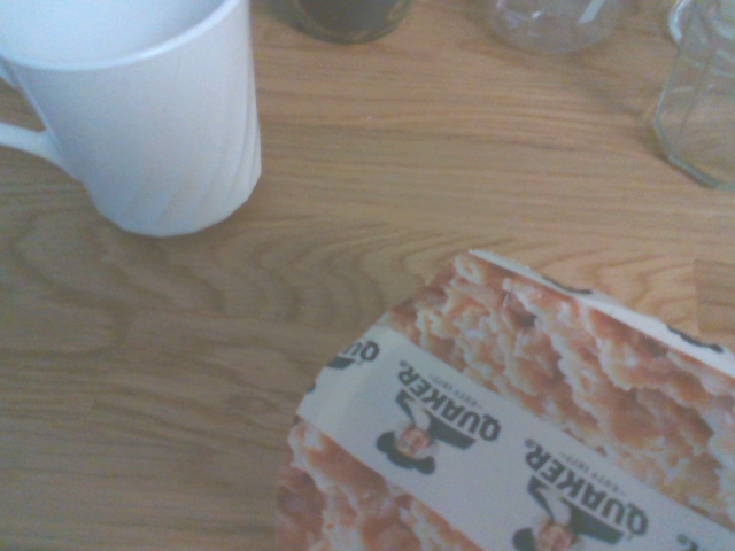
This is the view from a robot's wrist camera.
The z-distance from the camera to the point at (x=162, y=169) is 23 centimeters.
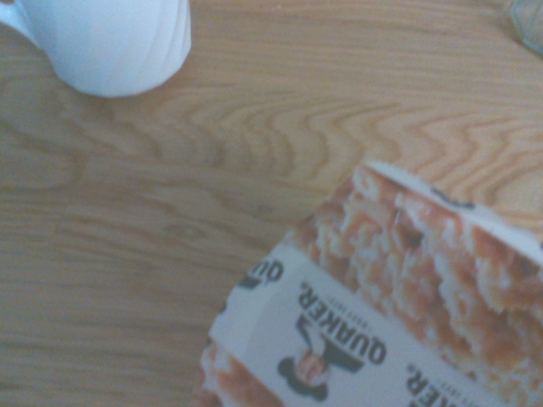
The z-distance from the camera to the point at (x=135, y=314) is 20 centimeters.
